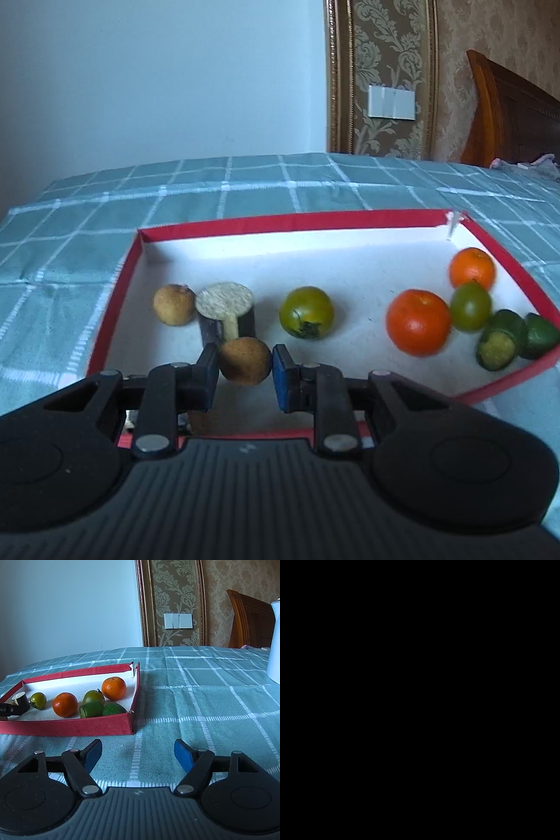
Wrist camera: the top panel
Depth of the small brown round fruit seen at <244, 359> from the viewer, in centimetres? 13.5 cm
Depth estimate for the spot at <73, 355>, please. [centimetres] 18.7 cm
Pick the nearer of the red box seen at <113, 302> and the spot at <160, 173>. the red box seen at <113, 302>
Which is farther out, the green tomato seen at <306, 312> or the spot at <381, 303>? the spot at <381, 303>
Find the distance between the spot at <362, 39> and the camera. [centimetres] 63.8 cm
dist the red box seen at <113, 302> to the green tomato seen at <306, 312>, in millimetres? 122 mm
